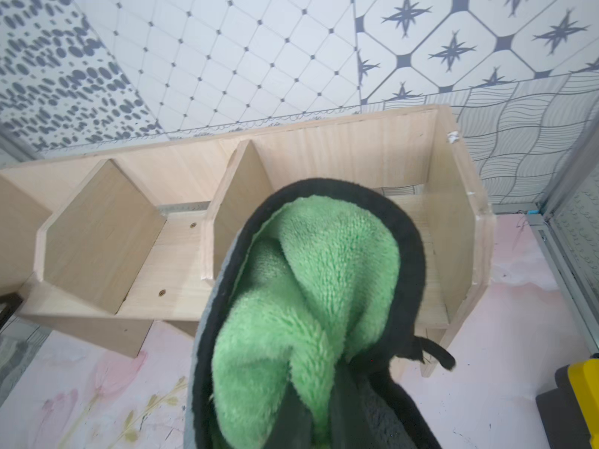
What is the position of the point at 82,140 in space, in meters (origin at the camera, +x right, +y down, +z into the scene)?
(-0.497, -0.181, 0.616)

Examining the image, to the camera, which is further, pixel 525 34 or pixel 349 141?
pixel 525 34

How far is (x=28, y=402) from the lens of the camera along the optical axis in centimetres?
57.6

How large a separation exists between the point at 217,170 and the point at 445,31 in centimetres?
36.0

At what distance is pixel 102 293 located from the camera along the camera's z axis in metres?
0.310

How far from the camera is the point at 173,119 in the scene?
53.0 cm

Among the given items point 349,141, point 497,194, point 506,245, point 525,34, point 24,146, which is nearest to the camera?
point 349,141

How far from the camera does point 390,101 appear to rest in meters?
0.423

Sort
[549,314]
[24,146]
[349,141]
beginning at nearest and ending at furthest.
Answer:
[349,141] < [549,314] < [24,146]

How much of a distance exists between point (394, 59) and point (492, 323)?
0.442 metres

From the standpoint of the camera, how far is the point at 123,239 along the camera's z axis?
0.338 m

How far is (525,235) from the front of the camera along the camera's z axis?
48.1 cm

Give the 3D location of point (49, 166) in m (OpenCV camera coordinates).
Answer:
(-0.329, -0.072, 0.356)

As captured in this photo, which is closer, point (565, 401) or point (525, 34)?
point (565, 401)

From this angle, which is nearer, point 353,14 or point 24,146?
point 353,14

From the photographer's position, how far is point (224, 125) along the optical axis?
0.518m

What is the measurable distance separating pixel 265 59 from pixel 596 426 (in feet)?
1.910

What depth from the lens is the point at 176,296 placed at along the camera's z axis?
31.8cm

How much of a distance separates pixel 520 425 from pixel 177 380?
57.8 centimetres

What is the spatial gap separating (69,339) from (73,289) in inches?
20.11

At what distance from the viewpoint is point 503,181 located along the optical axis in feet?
1.657

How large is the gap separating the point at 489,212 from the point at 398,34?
1.062 ft

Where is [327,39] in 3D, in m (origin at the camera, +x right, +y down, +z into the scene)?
(0.044, -0.259, 0.372)
